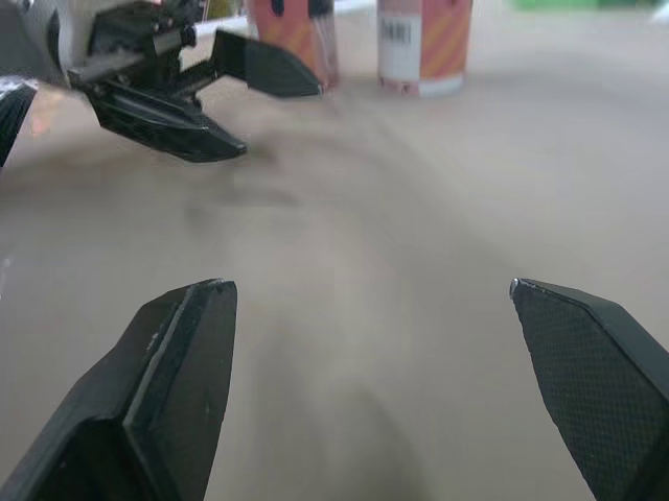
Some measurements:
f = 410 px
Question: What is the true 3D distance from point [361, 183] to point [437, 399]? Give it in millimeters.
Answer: 124

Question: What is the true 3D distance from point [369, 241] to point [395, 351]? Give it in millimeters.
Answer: 57

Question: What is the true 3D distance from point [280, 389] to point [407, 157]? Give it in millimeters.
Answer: 154

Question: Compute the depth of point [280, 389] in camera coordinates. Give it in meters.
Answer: 0.119

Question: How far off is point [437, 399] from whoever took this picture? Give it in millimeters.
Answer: 114

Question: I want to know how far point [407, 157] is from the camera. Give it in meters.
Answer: 0.228

